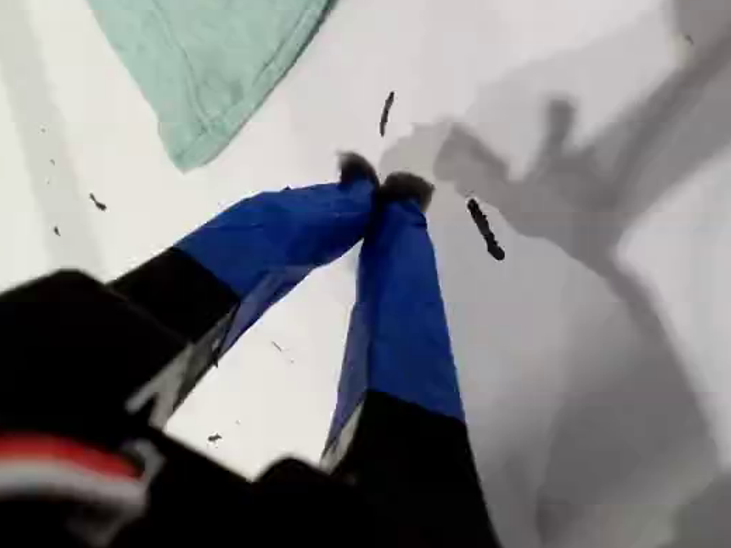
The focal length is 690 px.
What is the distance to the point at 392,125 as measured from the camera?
0.202m

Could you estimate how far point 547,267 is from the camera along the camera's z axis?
181 millimetres

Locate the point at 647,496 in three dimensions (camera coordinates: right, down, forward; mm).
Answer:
(71, 56, 176)

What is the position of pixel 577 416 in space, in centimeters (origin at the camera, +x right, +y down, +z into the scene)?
(5.6, 3.8, 18.4)

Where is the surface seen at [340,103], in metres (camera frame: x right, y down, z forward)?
(-0.008, -0.053, 0.212)

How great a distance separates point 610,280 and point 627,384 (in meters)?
0.027

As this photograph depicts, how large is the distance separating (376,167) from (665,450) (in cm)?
11.0

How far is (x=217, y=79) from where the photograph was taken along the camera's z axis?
245 mm

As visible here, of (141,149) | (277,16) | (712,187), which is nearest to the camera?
(712,187)

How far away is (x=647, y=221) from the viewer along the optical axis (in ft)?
0.534

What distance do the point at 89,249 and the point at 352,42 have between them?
7.08 inches

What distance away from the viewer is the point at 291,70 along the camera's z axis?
223 mm

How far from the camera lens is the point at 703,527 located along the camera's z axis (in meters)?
0.168

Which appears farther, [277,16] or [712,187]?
[277,16]

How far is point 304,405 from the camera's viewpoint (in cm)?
24.6

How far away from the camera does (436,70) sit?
190mm

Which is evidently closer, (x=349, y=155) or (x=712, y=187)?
(x=712, y=187)

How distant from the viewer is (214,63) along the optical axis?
245mm

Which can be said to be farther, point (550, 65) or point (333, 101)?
point (333, 101)

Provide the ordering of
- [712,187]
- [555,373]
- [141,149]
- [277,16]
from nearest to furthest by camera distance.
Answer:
[712,187]
[555,373]
[277,16]
[141,149]

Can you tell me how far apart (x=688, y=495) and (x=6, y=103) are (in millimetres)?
349

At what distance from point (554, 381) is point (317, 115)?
109mm
